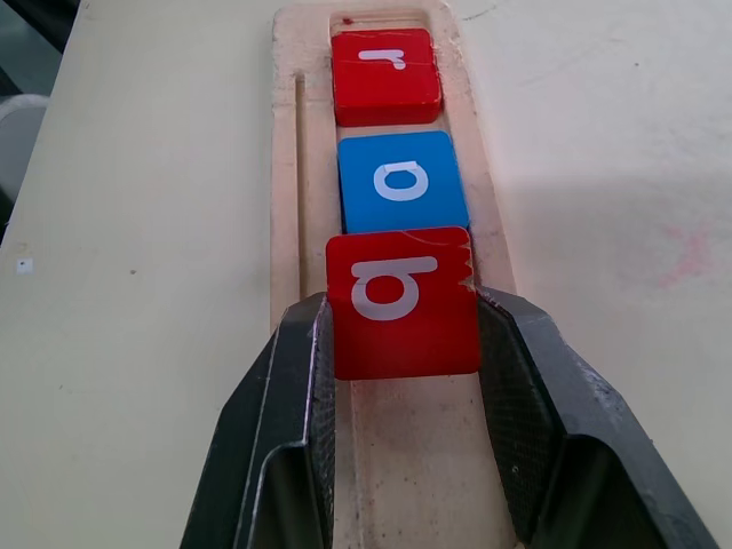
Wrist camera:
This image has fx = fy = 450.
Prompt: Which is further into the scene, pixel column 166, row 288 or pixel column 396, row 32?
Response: pixel column 396, row 32

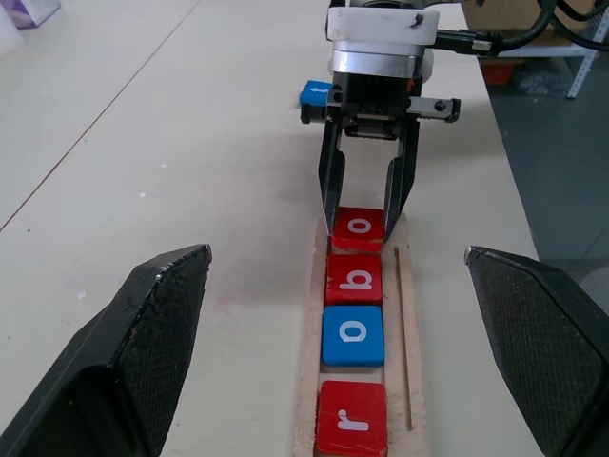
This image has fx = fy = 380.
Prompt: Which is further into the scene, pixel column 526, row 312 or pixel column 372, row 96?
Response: pixel column 372, row 96

